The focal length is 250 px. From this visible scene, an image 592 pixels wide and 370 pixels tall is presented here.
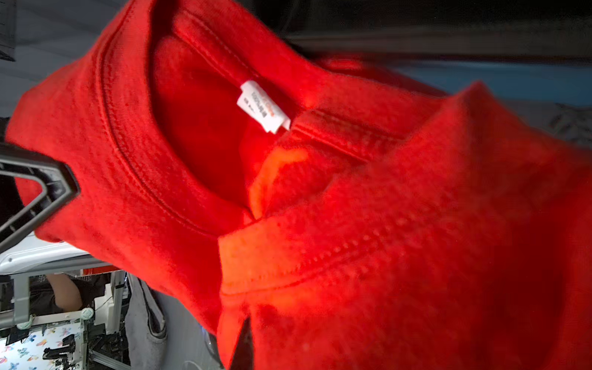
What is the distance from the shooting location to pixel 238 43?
0.392 ft

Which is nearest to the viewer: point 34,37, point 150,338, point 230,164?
point 230,164

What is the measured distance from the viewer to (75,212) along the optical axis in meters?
0.118

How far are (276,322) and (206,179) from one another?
73mm

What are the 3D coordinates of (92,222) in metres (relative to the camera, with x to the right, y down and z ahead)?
(-0.106, 0.018, 0.118)

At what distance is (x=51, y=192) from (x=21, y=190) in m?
0.036

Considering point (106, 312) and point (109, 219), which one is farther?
point (106, 312)

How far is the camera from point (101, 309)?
105.6 cm

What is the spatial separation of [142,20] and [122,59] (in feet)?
0.058

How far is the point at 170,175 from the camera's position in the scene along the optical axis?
114 millimetres

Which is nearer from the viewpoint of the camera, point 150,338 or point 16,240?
point 16,240

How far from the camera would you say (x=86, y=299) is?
1.051 metres

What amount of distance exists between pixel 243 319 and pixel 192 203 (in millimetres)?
59

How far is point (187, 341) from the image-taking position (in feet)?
1.589

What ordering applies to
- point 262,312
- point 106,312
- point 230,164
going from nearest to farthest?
point 262,312, point 230,164, point 106,312

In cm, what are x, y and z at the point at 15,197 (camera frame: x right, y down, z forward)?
(-16.3, 0.7, 12.6)

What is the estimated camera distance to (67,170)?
4.21 inches

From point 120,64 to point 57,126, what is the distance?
4.1cm

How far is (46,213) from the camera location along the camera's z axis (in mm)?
113

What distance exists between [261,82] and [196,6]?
4.3cm

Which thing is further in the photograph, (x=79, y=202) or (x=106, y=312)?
(x=106, y=312)

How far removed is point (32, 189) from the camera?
12.3 centimetres

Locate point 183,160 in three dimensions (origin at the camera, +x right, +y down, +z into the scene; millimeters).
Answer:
(-55, -11, 117)
